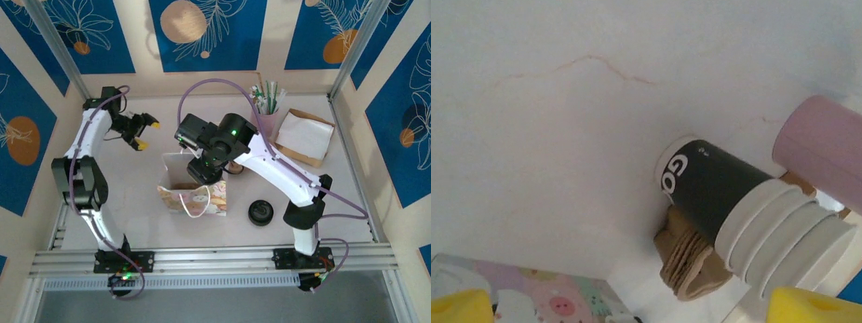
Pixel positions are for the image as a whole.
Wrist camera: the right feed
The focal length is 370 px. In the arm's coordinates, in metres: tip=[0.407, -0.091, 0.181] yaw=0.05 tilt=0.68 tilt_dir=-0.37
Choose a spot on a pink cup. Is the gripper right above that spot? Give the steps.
Pink cup: pixel (846, 161)
Where the gripper would land: (444, 78)
Error right in the image ≈ 0.356 m
Error up in the image ≈ -0.176 m
Image right, in the arm's axes = (cos(yaw), sin(yaw)) = (cos(0.05), sin(0.05)) = (0.999, 0.050)
Image up, in the arm's axes = (-sin(yaw), cos(yaw)) = (-0.050, 0.999)
Move = error right * image right + error up * image up = 0.356 * (0.999, 0.050) + (-0.176) * (-0.050, 0.999) = (0.364, -0.158) m
Goal = tip + move = (0.407, -0.091) + (0.364, -0.158) = (0.771, -0.249) m
Length of the move = sqrt(0.364^2 + (-0.158)^2) = 0.397 m
Lined up (within 0.02 m)? 0.397 >= 0.02, so no
